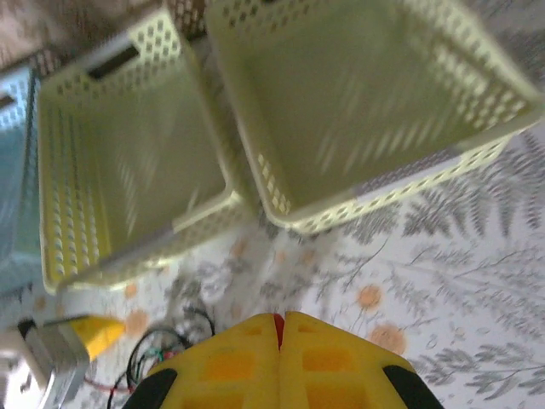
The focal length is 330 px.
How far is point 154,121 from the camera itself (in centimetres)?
45.5

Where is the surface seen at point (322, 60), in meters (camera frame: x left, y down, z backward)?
(-0.057, -0.173, -0.398)

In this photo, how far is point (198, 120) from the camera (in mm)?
429

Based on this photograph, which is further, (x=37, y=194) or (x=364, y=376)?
(x=37, y=194)

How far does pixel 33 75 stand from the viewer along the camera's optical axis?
45.2 cm

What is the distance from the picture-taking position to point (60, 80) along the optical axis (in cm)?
43.0

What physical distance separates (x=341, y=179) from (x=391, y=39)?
0.18 m

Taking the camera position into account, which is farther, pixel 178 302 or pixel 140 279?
pixel 140 279

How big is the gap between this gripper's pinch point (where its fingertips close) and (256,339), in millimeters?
20

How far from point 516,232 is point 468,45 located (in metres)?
0.16

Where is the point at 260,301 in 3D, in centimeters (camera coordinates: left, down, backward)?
(1.4, 9.4, -32.4)

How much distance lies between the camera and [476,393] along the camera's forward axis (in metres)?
0.25

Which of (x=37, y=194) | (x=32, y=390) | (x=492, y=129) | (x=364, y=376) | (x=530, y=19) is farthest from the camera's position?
(x=37, y=194)

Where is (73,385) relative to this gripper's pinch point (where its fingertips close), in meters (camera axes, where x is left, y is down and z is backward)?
(0.135, 0.085, -0.125)

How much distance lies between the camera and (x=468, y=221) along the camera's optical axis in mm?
288

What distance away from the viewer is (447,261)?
0.929 ft

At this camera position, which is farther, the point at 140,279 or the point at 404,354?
the point at 140,279

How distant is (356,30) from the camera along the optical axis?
39.6cm

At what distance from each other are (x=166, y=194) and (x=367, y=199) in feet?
0.84

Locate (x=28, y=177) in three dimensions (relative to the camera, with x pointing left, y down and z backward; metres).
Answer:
(0.289, -0.031, -0.385)

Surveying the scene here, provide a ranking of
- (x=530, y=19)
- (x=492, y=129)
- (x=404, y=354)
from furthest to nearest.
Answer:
1. (x=530, y=19)
2. (x=404, y=354)
3. (x=492, y=129)

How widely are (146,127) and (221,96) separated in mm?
117

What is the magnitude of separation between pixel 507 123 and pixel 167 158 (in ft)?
1.17

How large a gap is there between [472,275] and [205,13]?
379mm

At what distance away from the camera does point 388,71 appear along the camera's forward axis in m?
0.36

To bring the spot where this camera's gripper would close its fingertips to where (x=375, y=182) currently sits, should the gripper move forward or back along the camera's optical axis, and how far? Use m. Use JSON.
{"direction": "forward", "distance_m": 0.147}

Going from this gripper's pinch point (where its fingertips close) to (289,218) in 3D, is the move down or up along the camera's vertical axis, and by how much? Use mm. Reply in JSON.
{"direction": "up", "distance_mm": 25}
